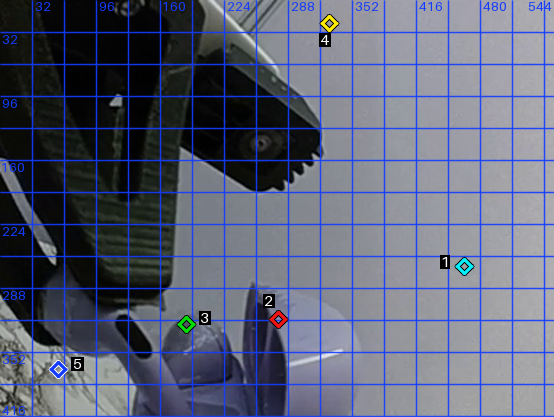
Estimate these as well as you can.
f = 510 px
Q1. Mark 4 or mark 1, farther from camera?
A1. mark 4

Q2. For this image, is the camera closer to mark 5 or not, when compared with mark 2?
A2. no

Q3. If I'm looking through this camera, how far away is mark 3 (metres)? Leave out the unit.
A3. 0.094

